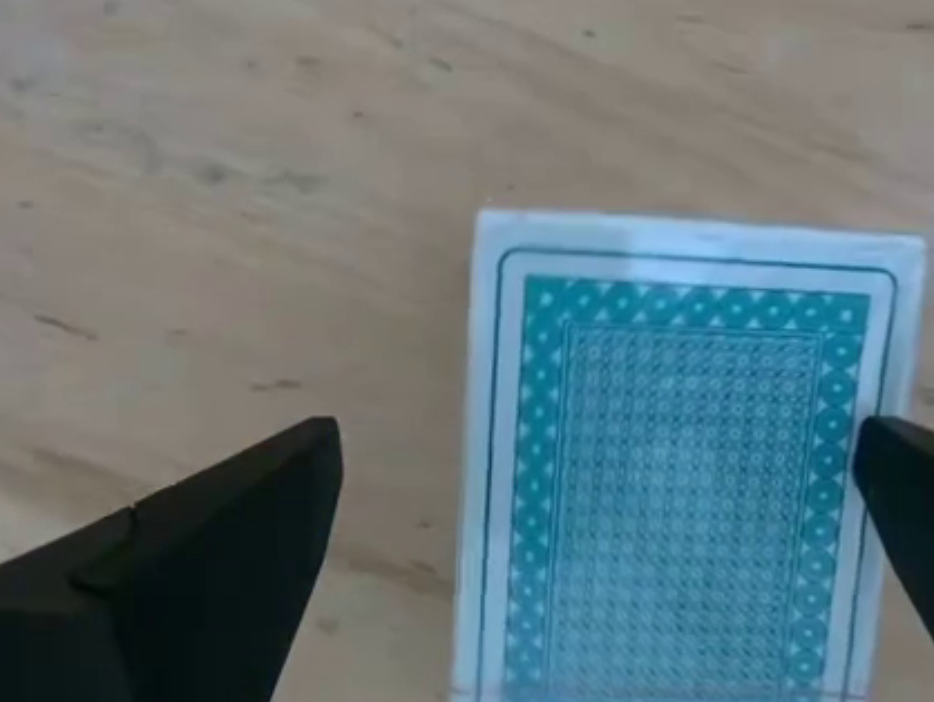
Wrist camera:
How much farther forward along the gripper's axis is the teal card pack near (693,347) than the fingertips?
1.0cm
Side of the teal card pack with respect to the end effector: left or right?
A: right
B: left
A
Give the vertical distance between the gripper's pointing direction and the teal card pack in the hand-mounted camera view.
1.2cm up
